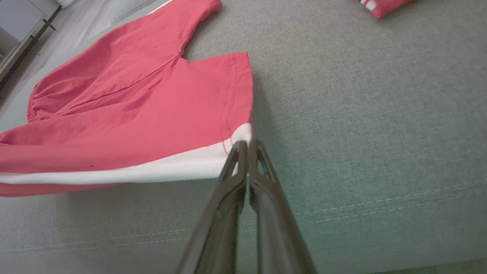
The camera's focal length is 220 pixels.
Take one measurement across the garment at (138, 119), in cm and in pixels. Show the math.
Physical size ≈ 24.6 cm
Edges: (20, 195), (243, 52)
Apparent size = √((243 - 20)² + (195 - 52)²) = 265 px
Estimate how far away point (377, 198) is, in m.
0.150
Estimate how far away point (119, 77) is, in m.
0.289
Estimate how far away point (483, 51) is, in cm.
15.6
